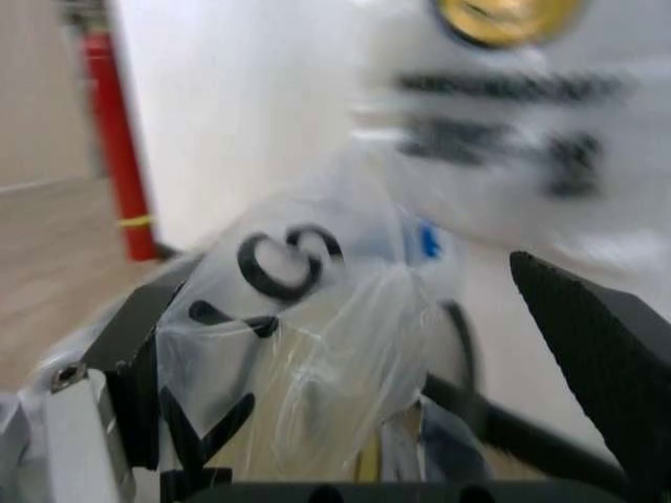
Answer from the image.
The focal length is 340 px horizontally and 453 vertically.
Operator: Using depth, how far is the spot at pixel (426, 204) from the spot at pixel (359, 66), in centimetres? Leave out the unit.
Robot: 14.4
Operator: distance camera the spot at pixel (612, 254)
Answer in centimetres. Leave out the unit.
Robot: 31.6
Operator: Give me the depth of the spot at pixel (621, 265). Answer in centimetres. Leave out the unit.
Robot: 31.7
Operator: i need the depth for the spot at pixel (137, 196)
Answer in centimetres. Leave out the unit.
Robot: 87.1
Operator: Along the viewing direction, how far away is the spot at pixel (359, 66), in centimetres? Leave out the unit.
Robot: 39.5
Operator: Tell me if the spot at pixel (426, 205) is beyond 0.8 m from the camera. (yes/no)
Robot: No
